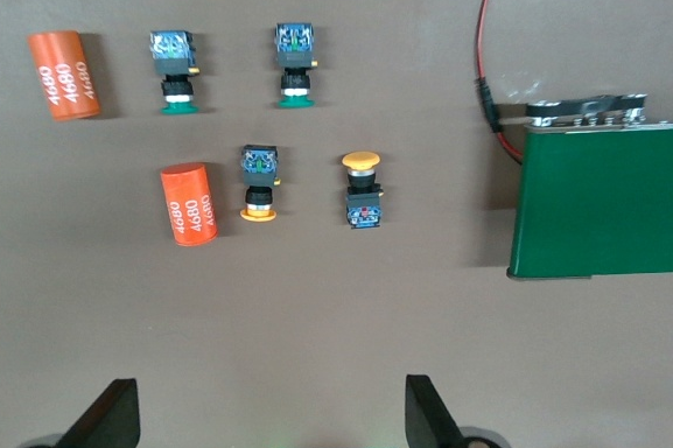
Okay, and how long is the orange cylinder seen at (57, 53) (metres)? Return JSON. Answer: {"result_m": 0.079}
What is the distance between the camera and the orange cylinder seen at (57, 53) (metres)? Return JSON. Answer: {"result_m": 0.417}
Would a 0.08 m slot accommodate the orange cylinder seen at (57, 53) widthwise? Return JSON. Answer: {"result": true}
